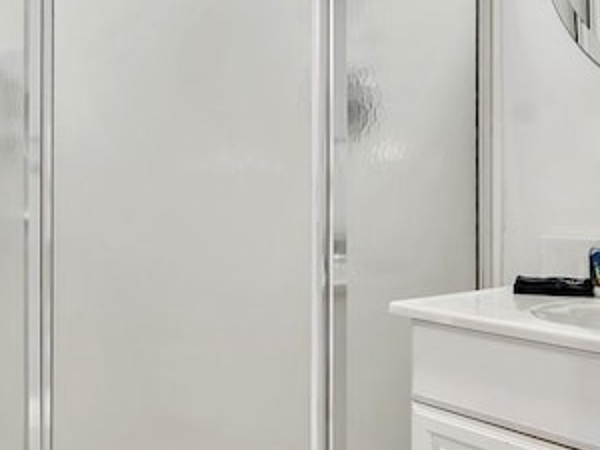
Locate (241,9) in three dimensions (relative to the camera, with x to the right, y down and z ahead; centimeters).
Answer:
(-12, -44, 147)

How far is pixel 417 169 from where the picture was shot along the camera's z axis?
5.37 ft

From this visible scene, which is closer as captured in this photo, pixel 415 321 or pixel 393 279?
pixel 415 321

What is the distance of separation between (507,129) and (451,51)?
8.6 inches

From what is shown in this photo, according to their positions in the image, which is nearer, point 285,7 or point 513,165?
point 285,7

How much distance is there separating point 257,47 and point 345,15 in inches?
7.1

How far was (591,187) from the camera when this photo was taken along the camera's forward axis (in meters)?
1.62

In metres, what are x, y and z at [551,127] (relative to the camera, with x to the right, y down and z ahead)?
(0.52, -0.21, 1.67)

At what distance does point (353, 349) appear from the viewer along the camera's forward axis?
1525 millimetres

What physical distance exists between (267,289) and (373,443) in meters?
0.39

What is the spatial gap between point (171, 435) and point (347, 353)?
419mm

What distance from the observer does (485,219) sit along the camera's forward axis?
5.82 ft

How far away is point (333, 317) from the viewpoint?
1.47m

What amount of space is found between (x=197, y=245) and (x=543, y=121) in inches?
31.0

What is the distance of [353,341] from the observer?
1520 millimetres

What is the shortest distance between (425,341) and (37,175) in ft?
2.92

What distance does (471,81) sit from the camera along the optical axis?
68.6 inches

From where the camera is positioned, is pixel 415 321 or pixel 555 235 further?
pixel 555 235

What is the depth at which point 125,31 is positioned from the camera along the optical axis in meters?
1.54

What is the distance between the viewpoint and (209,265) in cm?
154

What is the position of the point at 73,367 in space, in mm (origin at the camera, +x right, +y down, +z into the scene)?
(-508, 318, 1628)
